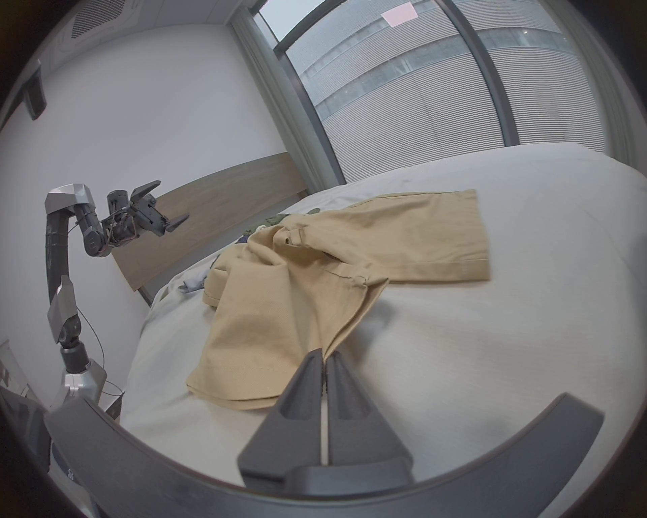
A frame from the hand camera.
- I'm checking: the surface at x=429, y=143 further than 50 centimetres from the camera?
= yes
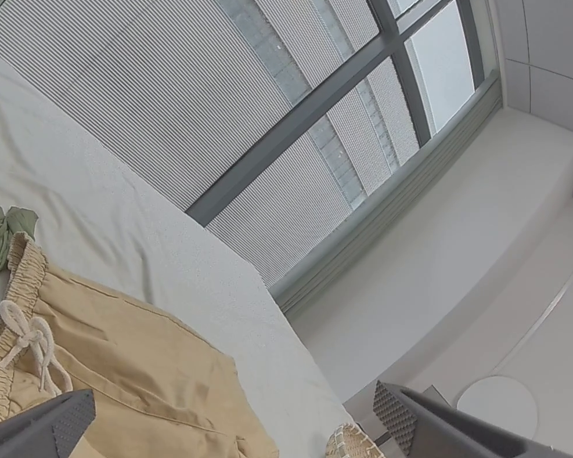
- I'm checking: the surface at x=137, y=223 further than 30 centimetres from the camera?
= yes
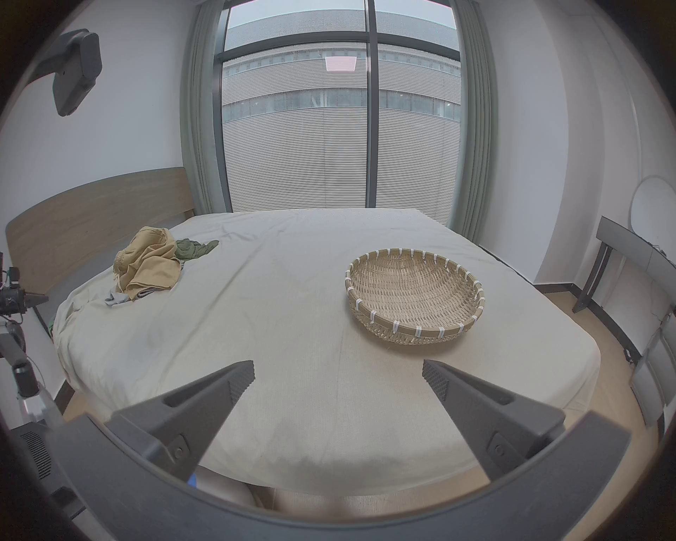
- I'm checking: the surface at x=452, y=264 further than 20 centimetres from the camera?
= yes
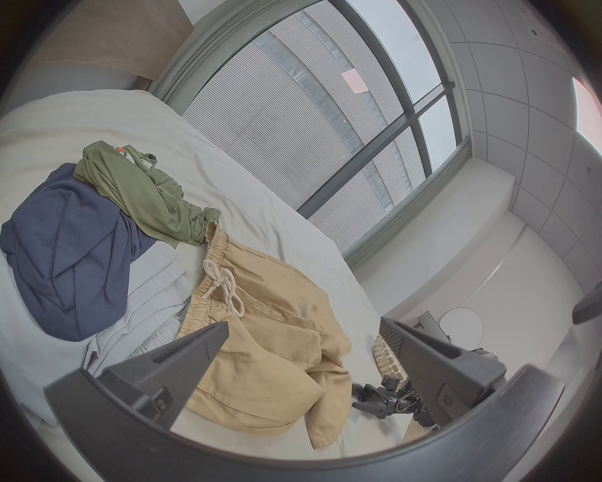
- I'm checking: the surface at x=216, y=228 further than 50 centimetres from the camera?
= no
